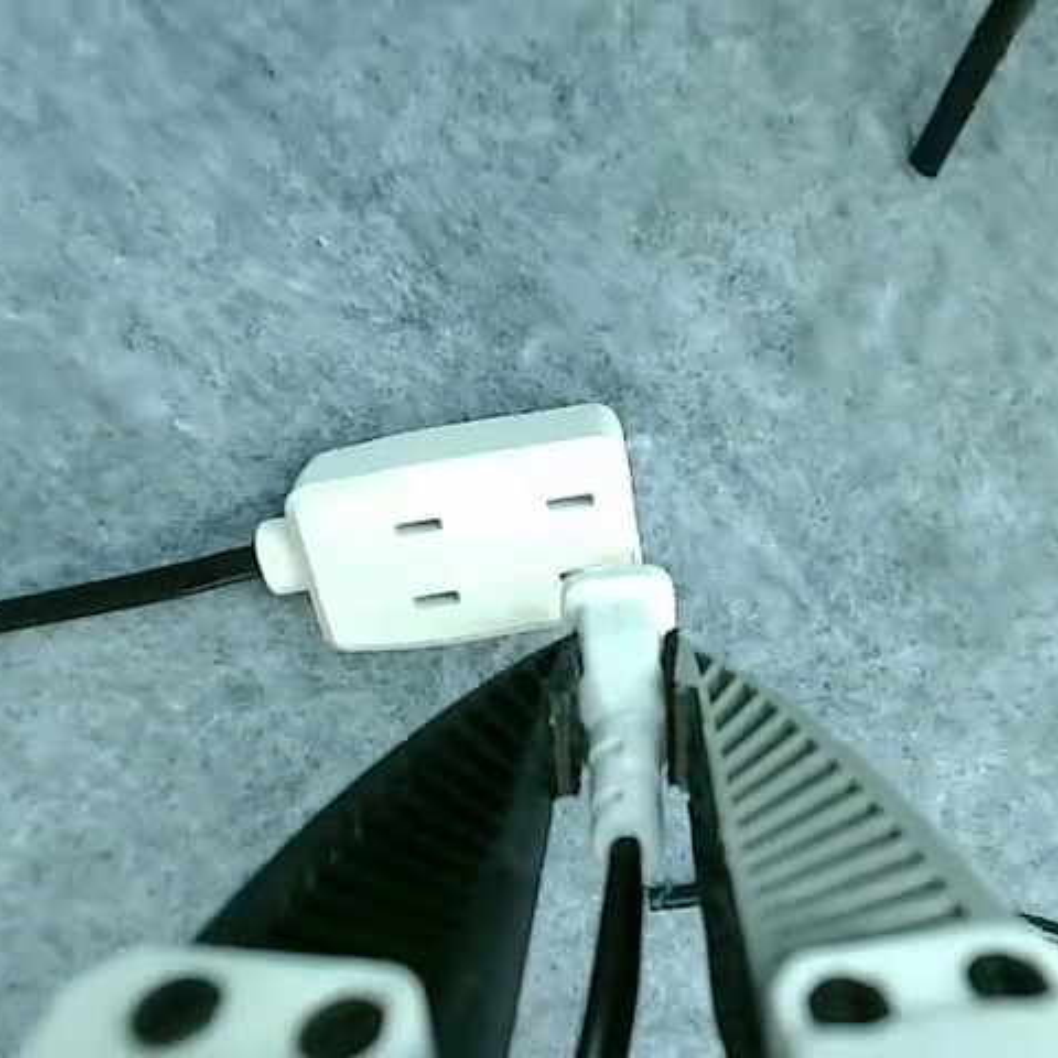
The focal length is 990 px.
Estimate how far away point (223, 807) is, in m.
0.176
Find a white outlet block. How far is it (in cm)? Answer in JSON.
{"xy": [459, 532], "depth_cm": 14.2}
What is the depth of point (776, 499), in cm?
17.0
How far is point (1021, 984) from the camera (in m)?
0.073
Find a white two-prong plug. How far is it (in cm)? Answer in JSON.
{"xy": [616, 629], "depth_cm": 13.5}
